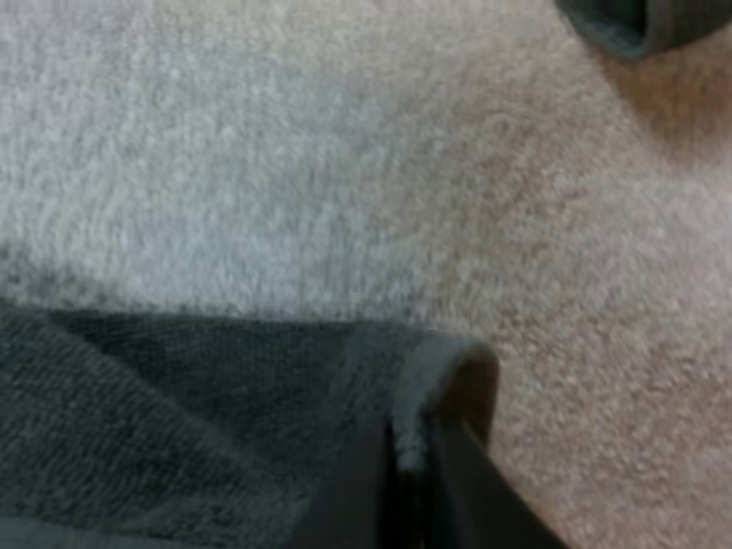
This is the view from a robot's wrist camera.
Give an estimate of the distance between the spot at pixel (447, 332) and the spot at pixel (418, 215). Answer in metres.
Approx. 0.037 metres

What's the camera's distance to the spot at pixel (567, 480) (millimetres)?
Approx. 211 millimetres

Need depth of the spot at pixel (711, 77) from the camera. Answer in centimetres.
Approx. 21.8 centimetres

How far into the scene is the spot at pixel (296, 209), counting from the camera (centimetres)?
Approx. 21.7 centimetres

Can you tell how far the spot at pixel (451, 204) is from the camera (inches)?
Approx. 8.5 inches

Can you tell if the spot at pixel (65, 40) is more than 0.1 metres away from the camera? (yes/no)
Yes

